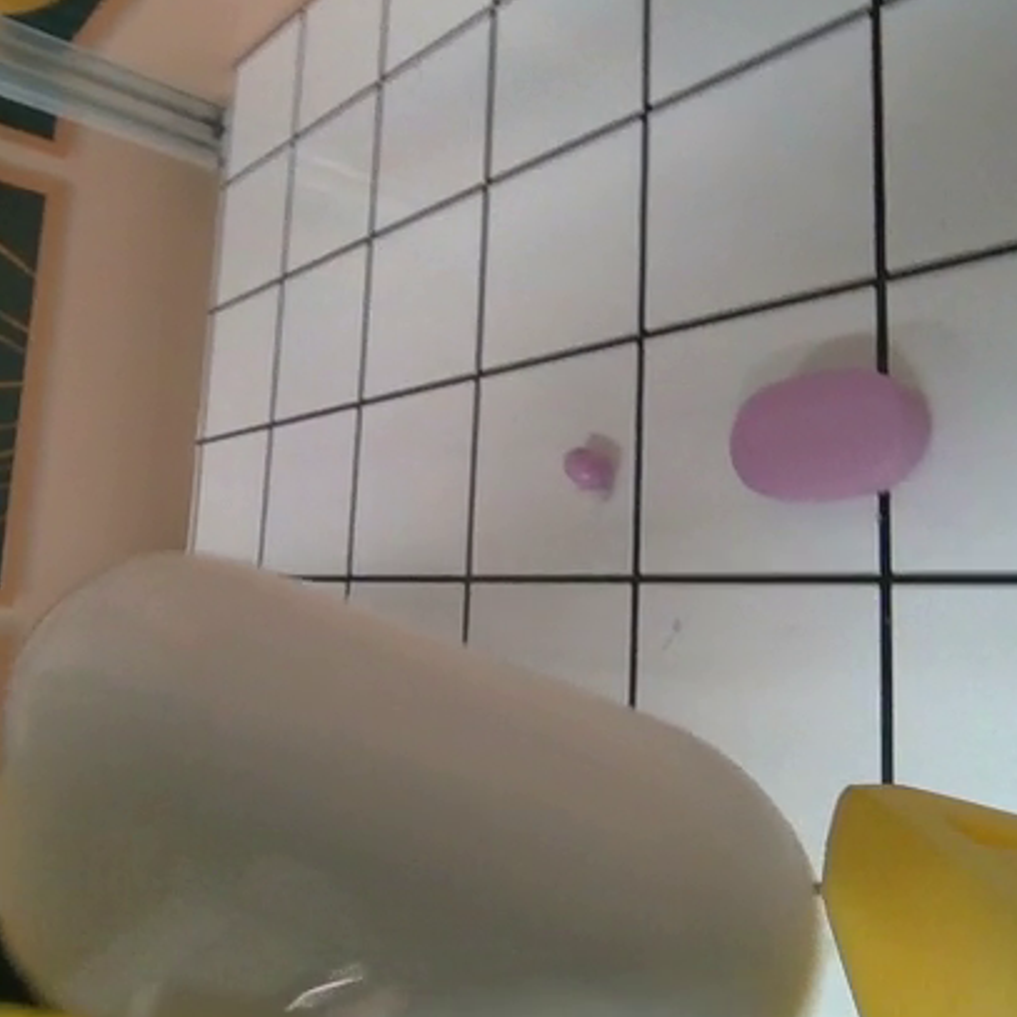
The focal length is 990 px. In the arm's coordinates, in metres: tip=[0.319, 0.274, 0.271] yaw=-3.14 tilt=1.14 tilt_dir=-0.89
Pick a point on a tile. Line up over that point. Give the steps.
Tile: pixel (758, 158)
Where the gripper would land: right of the picture
Gap right in the picture: about -0.092 m
Gap up in the picture: about 0.235 m
Picture right, in the arm's axes = (cos(yaw), sin(yaw)) = (cos(-3.14), sin(-3.14)) = (-1.000, -0.002)
Picture up, in the arm's axes = (-sin(yaw), cos(yaw)) = (0.002, -1.000)
Move = gap right * picture right + gap up * picture up = -0.092 * (-1.000, -0.002) + 0.235 * (0.002, -1.000) = (0.092, -0.235) m
Target = tip + move = (0.319, 0.274) + (0.092, -0.235) = (0.411, 0.039) m
Length of the move = sqrt(0.092^2 + (-0.235)^2) = 0.252 m
Lined up to begin with (within 0.02 m)? 0.252 >= 0.02, so no
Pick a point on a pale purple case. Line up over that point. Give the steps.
Pale purple case: pixel (830, 433)
Where the gripper would land: right of the picture
Gap right in the picture: about -0.072 m
Gap up in the picture: about 0.113 m
Picture right, in the arm's axes = (cos(yaw), sin(yaw)) = (cos(-3.14), sin(-3.14)) = (-1.000, -0.002)
Picture up, in the arm's axes = (-sin(yaw), cos(yaw)) = (0.002, -1.000)
Move = gap right * picture right + gap up * picture up = -0.072 * (-1.000, -0.002) + 0.113 * (0.002, -1.000) = (0.072, -0.113) m
Target = tip + move = (0.319, 0.274) + (0.072, -0.113) = (0.391, 0.161) m
Length of the move = sqrt(0.072^2 + (-0.113)^2) = 0.134 m
Lined up to begin with (within 0.02 m)? 0.134 >= 0.02, so no
